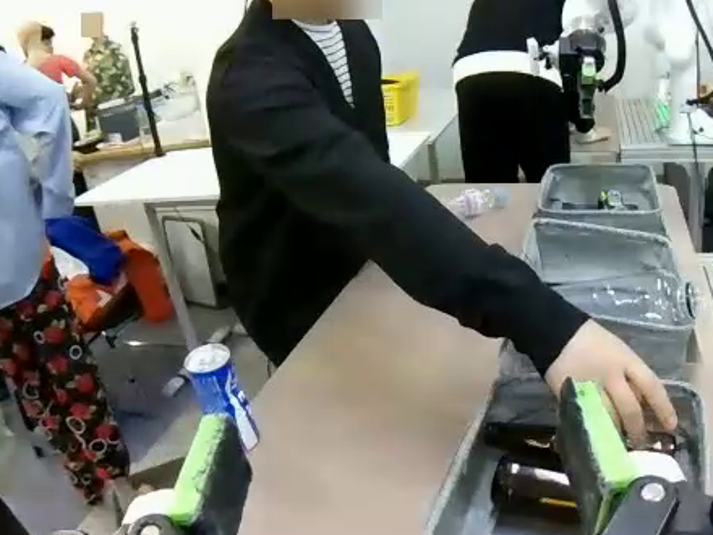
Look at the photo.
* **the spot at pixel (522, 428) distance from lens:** 54.9 cm
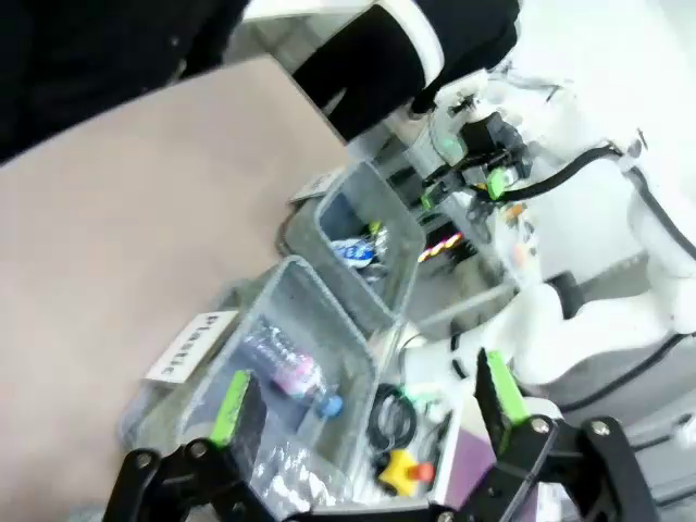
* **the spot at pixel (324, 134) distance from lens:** 85.3 cm
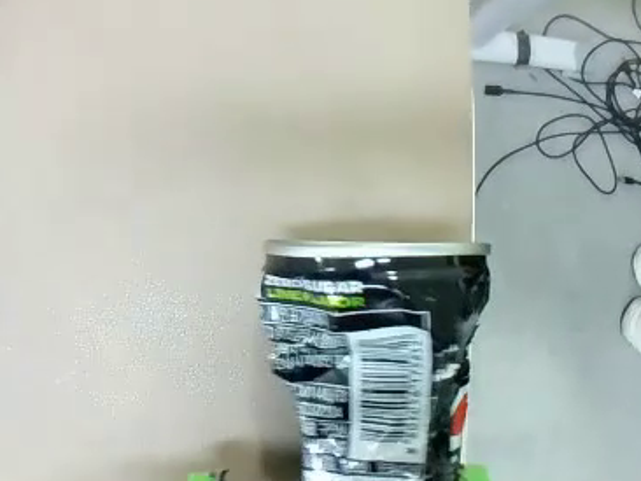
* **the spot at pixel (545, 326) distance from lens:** 108.1 cm
